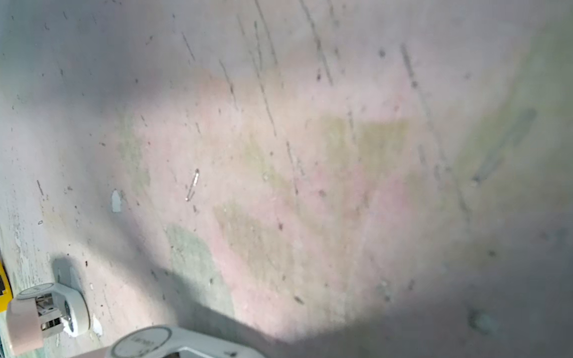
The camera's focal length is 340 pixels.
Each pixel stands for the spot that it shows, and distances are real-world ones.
How far is it from point 435,214 over to point 74,149?
About 18.2 centimetres
Is distance camera to point 403,220 smaller than 5 centimetres? Yes or no?
No
Depth-wise, how much farther is point 281,139 than point 435,214?
About 2.1 centimetres
Say how far point 504,186 is from point 403,220.
About 1.8 centimetres
How far does the camera sit from point 44,8?
About 17.5 centimetres
